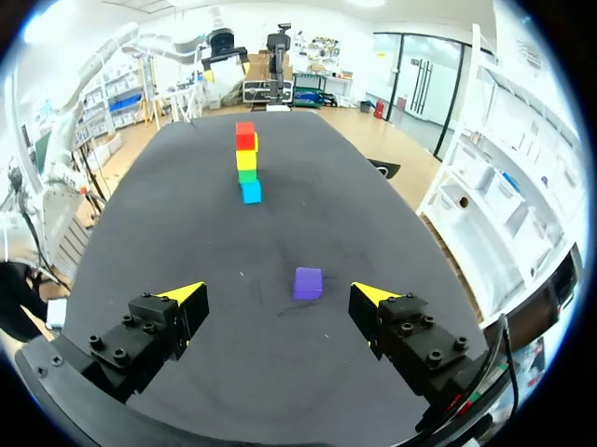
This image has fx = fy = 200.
Query: please estimate depth for the spot at pixel column 407, row 108
Use inches. Number only.
Result: 117
Query: Depth reading at the spot at pixel column 316, row 182? Use inches. Number only.
Result: 16
Query: depth of the spot at pixel column 272, row 93
Use inches. Number only.
Result: 85
Query: Which of the spot at pixel column 310, row 228 and the spot at pixel column 346, row 275 is the camera farther from?
Result: spot at pixel column 310, row 228
Query: In this image, which is closer: the spot at pixel column 442, row 296 or the spot at pixel column 183, row 77?
Result: spot at pixel column 442, row 296
